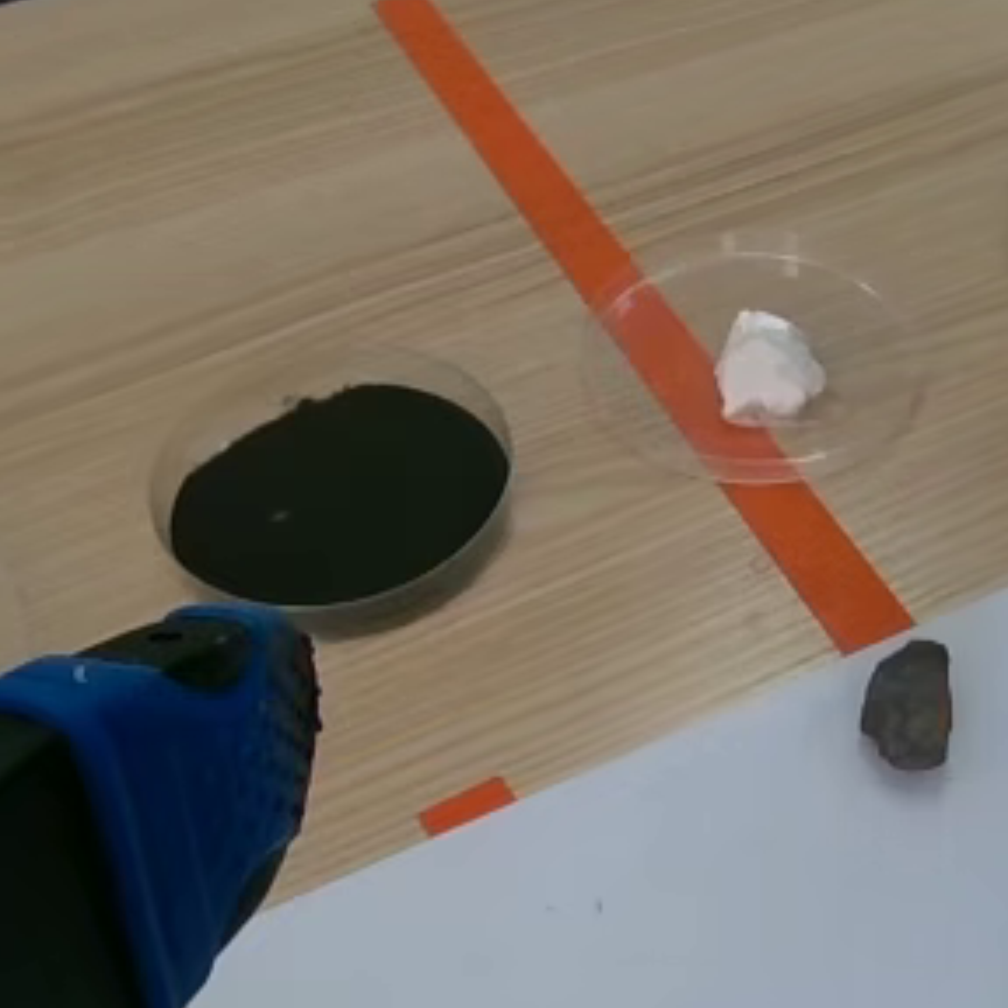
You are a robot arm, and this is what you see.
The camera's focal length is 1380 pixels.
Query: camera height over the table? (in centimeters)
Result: The camera is at 25.7 cm.
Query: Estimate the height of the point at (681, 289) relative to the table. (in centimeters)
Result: It's 0.0 cm up.
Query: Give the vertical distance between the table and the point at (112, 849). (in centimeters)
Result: It's 17.7 cm up.
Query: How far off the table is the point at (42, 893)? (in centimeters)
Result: It's 18.1 cm up.
